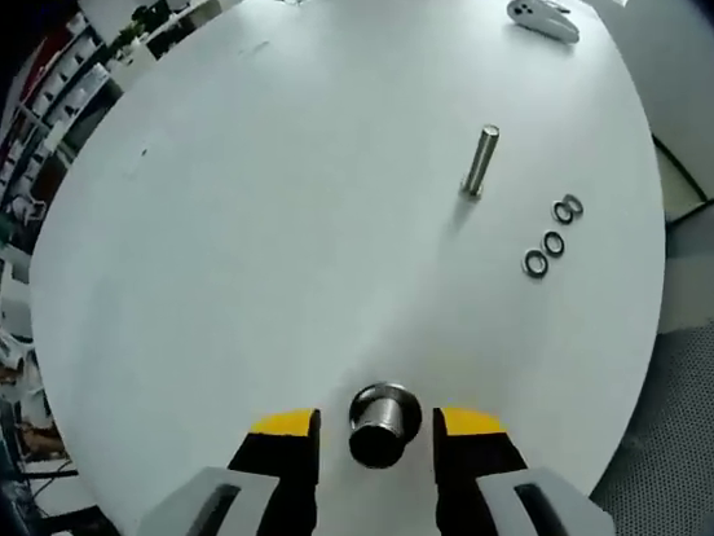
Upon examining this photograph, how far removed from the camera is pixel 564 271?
0.484ft

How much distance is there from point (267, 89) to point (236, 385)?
300 millimetres

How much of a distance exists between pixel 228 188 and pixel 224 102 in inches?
6.14

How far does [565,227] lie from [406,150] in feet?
0.438

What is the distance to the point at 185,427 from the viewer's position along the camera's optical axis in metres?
0.154

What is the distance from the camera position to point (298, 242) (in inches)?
7.20

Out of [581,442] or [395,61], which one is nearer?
[581,442]

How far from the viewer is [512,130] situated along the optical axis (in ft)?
0.620

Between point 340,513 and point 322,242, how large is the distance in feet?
0.595

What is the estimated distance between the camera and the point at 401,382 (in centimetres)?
14.5

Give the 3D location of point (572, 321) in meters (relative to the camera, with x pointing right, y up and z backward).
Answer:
(0.141, -0.033, -0.136)

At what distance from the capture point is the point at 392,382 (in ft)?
0.478

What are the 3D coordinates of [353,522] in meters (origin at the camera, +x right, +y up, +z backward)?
(-0.005, -0.162, -0.119)

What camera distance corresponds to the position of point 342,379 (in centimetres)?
15.1

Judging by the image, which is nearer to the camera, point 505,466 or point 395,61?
point 505,466

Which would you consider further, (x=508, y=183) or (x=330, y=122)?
(x=330, y=122)

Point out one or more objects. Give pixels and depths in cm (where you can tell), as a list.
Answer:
- short silver metal cylinder [383,424]: 8.3 cm
- slim metal stud [480,159]: 13.7 cm
- washers [552,245]: 15.4 cm
- white controller [543,17]

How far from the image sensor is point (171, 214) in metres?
0.219
